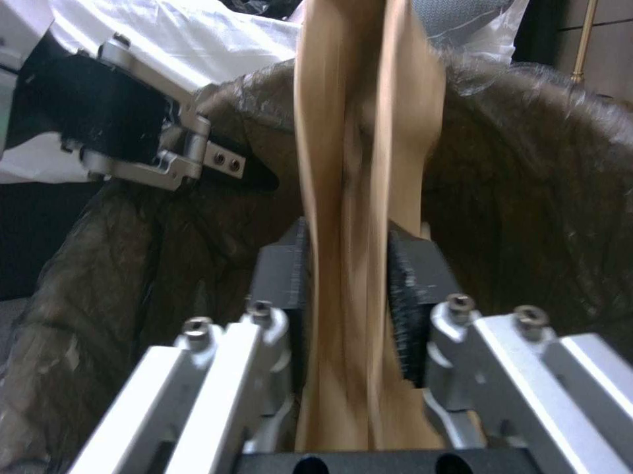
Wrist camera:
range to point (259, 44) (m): 0.50
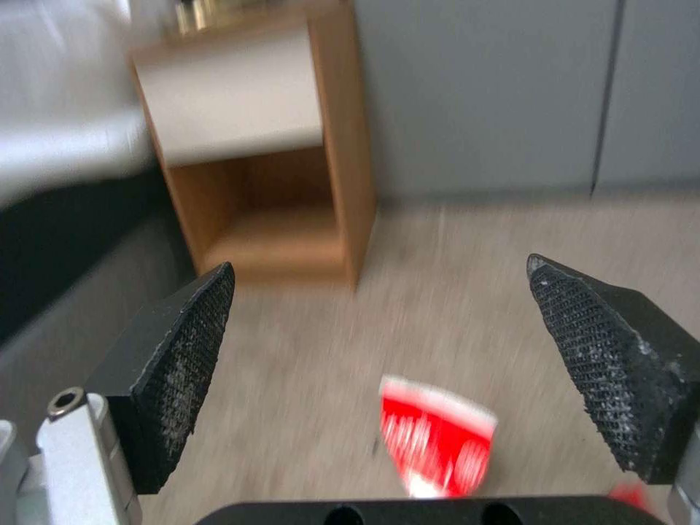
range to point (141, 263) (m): 0.79
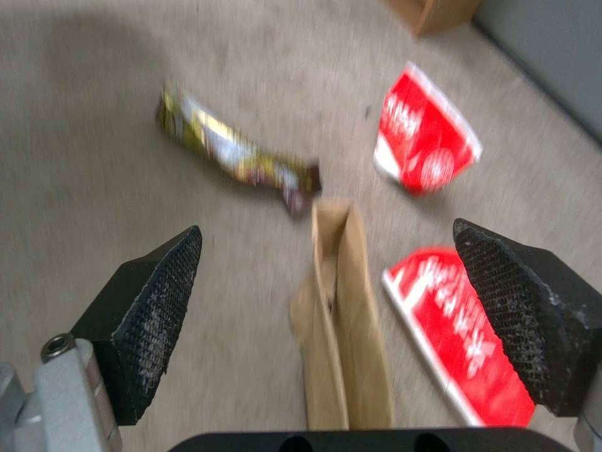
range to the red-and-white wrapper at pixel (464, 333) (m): 0.31
